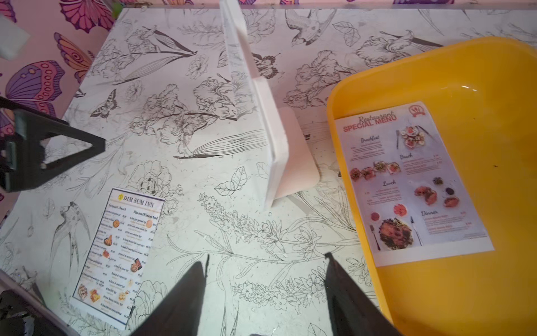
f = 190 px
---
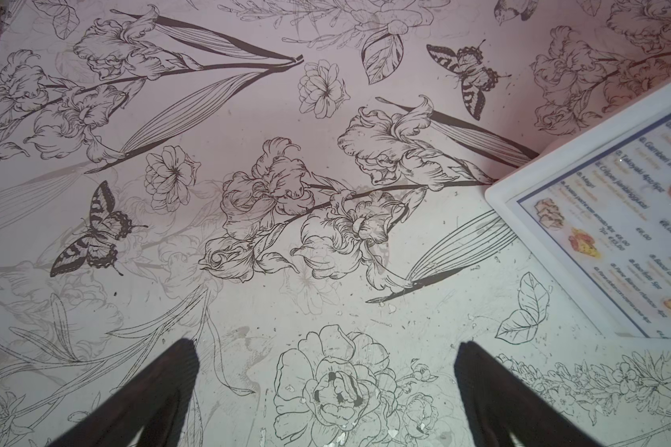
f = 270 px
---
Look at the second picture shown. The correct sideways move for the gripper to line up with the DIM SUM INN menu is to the right.
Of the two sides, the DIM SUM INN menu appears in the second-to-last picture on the left.
